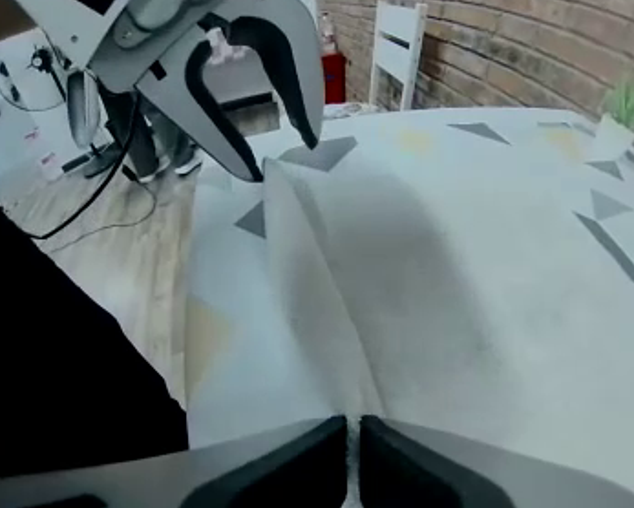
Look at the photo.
- Find the distance between the point at (541,302) and the camera. Roughly is fine.
- 5 inches
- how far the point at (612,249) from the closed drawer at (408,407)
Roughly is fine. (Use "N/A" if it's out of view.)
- N/A
- Compute the norm of the vector from the point at (211,128) to the towel at (317,295). Roughly is fine. (Use "N/A" if it's out of view.)
- 5 inches
- What's the range from the camera to the point at (227,238)? Roughly is fine.
- 8 inches
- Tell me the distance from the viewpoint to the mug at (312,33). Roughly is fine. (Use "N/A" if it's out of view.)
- N/A
